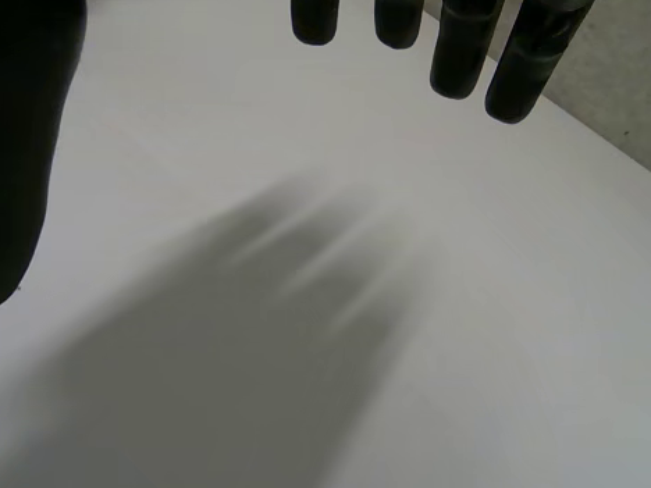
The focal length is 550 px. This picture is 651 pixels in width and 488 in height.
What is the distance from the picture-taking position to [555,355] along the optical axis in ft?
0.891

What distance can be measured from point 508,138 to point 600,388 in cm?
26.6

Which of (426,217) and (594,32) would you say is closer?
(426,217)

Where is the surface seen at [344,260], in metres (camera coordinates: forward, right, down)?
(0.250, 0.008, 0.008)

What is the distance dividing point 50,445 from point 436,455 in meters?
0.126

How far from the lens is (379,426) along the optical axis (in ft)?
0.630

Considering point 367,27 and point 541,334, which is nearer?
point 541,334

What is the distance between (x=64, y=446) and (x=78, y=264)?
0.064m

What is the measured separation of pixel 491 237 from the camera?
32.9cm

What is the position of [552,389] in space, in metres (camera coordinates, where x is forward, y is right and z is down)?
(0.251, 0.102, 0.065)

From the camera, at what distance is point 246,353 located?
0.189m

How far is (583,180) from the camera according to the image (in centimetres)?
49.5

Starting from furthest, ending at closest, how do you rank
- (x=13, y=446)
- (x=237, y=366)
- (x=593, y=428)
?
(x=593, y=428), (x=237, y=366), (x=13, y=446)

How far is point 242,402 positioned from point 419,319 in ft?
0.323

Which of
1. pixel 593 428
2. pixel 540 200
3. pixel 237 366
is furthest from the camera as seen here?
pixel 540 200

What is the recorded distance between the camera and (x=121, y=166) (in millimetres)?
227

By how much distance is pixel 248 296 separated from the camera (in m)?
0.208

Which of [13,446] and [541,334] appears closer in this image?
[13,446]

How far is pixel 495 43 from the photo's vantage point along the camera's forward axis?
66.3cm

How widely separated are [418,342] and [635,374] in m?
0.139

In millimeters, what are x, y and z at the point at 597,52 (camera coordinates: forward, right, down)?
(621, 300, -212)

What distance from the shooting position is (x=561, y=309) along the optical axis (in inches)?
12.02

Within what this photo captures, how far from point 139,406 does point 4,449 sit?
0.120 ft
